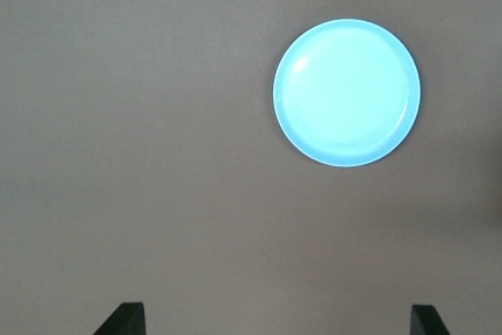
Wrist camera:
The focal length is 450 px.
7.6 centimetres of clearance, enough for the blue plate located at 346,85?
No.
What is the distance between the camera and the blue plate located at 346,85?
Approximately 582 millimetres.
